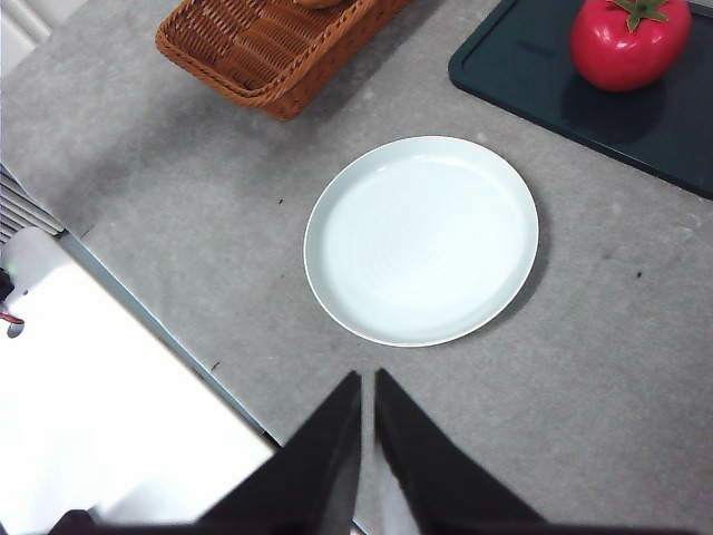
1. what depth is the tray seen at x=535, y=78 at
Estimated at 44.3 cm.
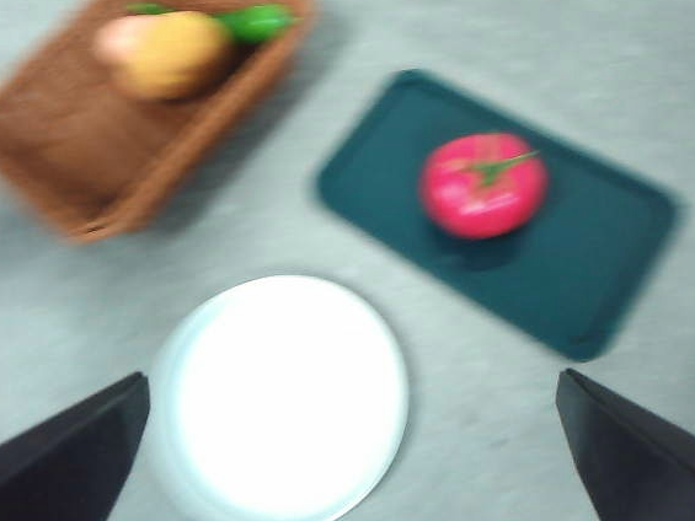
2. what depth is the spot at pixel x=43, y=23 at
Estimated at 60.0 cm.
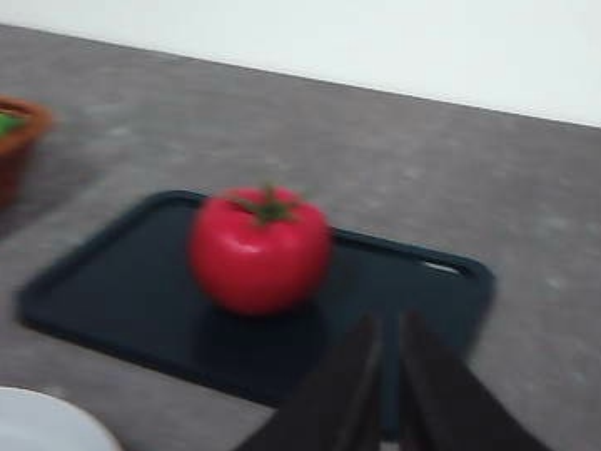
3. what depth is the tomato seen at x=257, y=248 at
Estimated at 42.9 cm.
